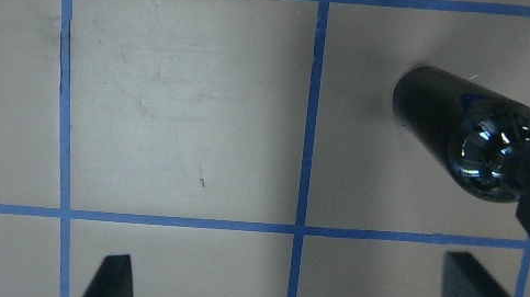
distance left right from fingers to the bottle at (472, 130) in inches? right: 5.5
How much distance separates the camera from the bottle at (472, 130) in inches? 13.4
